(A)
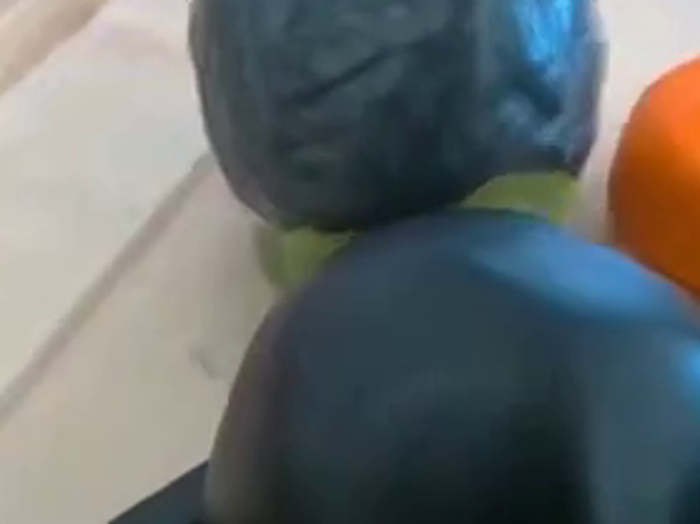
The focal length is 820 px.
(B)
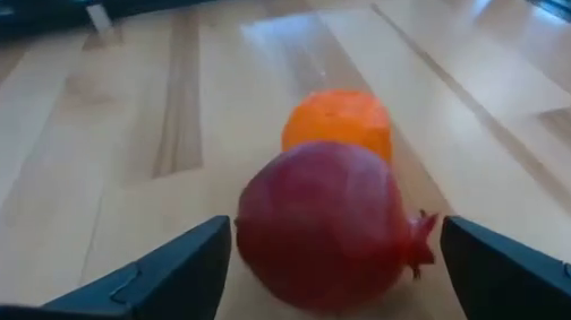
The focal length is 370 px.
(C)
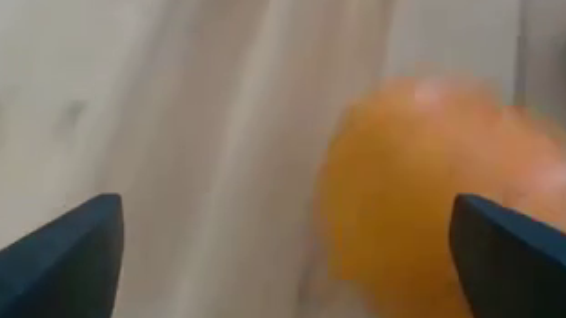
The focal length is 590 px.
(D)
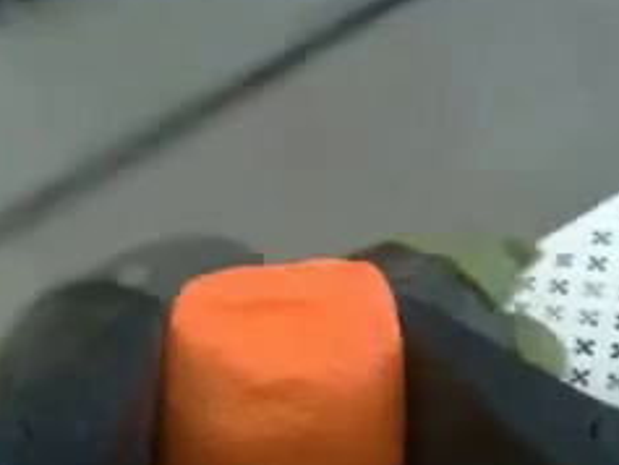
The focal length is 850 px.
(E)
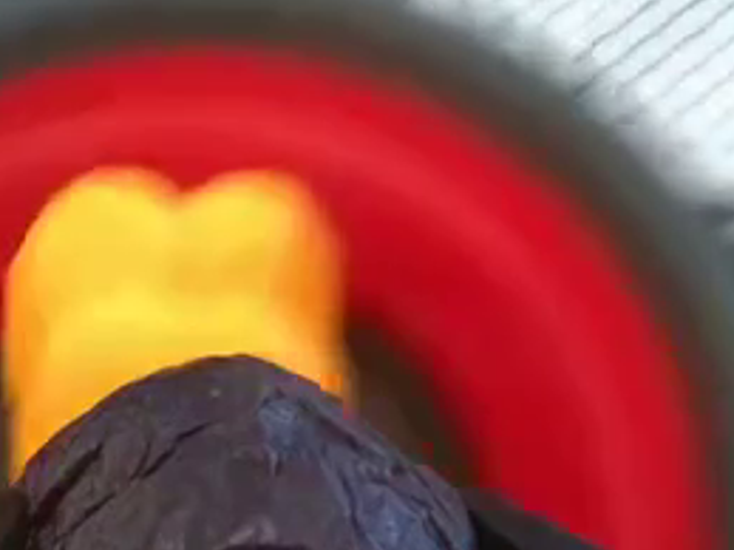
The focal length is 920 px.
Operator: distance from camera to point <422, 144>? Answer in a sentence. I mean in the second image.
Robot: It's roughly 158 mm from the lens.
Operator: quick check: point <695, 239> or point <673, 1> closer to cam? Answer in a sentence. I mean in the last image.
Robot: The closer one is point <695, 239>.
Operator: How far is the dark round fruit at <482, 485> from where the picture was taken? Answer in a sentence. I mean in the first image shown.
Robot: The depth is 66 mm.
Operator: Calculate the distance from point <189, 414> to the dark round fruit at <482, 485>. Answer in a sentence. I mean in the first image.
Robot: It comes to 69 mm.
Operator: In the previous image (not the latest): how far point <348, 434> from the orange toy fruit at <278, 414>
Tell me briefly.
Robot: ~8 mm
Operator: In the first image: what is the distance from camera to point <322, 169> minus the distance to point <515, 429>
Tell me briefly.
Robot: By about 37 mm.
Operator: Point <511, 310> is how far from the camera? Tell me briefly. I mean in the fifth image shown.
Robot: 187 mm, roughly.
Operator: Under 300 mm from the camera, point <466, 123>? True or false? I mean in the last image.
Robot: True.
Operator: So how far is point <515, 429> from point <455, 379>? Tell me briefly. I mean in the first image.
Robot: Roughly 7 mm in a straight line.
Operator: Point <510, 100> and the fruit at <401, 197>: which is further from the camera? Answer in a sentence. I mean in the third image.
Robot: That's point <510, 100>.
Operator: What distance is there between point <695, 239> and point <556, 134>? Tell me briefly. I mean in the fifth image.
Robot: Estimated: 32 mm.
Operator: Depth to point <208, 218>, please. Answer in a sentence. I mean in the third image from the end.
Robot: I'd say 179 mm.
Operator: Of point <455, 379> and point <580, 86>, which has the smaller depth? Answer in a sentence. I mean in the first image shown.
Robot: That would be point <455, 379>.
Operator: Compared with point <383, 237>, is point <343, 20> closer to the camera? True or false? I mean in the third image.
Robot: False.
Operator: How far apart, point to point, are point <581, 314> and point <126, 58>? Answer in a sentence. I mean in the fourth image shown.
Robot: I'd say 2108 mm.
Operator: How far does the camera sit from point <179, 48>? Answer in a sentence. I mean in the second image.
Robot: It's 266 mm away.
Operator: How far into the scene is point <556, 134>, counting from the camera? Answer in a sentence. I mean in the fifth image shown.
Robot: Point <556, 134> sits about 184 mm away.
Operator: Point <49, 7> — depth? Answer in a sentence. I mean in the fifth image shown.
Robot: It's about 186 mm away.
